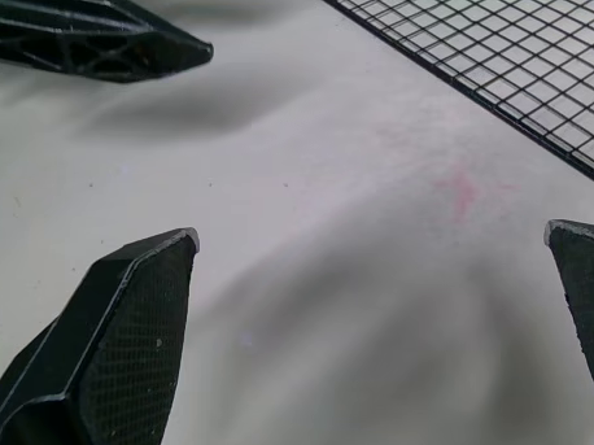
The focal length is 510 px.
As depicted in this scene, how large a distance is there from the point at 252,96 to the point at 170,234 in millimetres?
143

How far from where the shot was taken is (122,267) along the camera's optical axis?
77mm

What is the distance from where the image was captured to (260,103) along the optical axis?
0.742 feet

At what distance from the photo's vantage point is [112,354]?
67 mm

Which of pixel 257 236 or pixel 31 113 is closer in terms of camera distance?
pixel 257 236

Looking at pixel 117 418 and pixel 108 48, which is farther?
pixel 108 48

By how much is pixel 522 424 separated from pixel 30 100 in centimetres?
24.3

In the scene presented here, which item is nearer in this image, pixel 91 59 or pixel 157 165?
pixel 91 59

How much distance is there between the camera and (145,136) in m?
0.221

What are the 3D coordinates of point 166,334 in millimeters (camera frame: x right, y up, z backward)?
(-22, -19, -87)

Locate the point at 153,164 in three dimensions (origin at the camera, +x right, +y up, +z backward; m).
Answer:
(-0.058, 0.024, -0.211)

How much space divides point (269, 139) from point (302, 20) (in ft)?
0.285

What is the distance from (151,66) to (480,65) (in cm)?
15.3

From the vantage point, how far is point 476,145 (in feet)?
0.653

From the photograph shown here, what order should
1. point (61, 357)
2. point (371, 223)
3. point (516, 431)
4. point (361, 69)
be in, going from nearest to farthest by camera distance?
point (61, 357), point (516, 431), point (371, 223), point (361, 69)

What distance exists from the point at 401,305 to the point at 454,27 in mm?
159

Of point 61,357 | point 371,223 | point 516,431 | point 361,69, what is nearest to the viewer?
point 61,357

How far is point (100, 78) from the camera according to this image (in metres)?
0.155

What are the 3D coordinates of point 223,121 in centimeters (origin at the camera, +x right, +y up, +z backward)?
(-3.1, 4.4, -22.1)

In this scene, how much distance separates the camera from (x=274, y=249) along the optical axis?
0.178 metres

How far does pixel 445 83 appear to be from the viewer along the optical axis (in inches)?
8.84

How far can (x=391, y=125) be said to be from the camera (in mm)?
212
